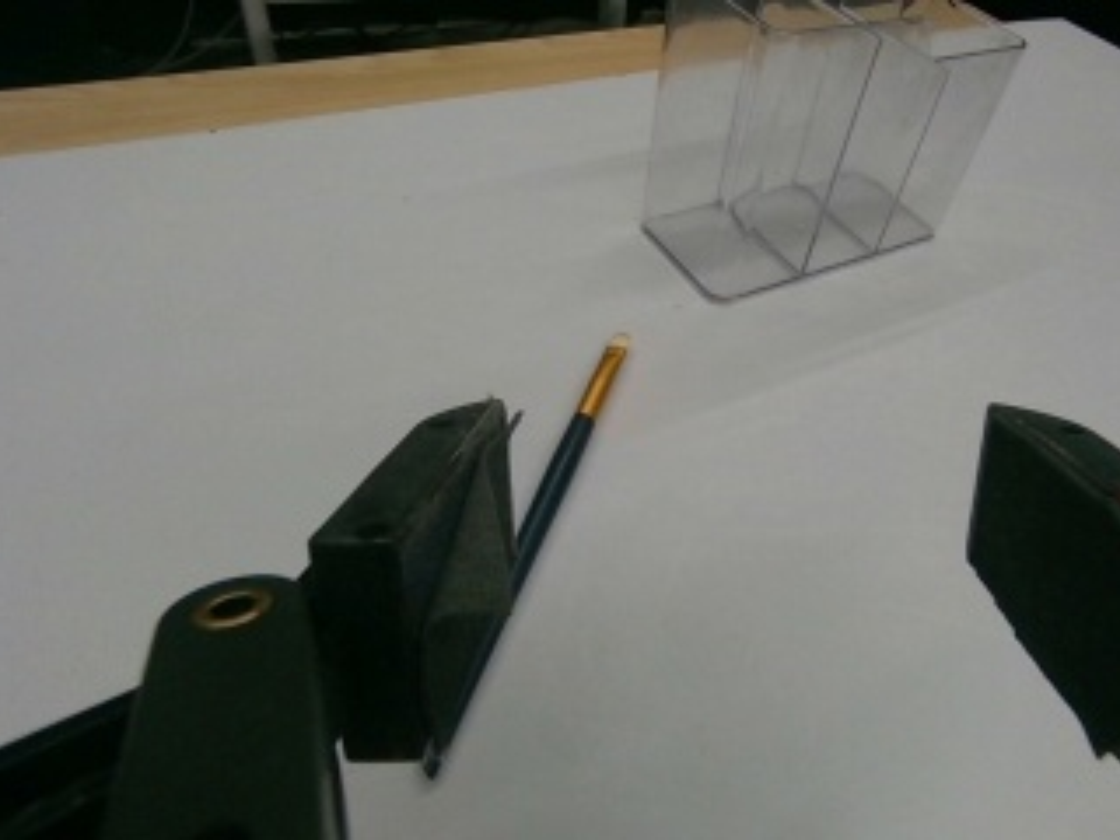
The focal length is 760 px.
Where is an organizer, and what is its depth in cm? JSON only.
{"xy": [824, 96], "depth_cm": 24.0}
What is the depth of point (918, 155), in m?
0.290
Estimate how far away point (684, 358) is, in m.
0.268
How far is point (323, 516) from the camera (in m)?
0.203
